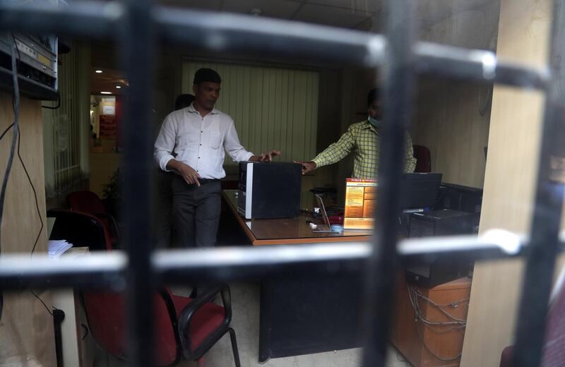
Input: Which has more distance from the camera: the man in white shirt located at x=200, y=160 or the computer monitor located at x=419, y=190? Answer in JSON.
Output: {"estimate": "man in white shirt"}
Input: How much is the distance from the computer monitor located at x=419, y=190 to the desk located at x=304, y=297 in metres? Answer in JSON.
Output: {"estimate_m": 0.86}
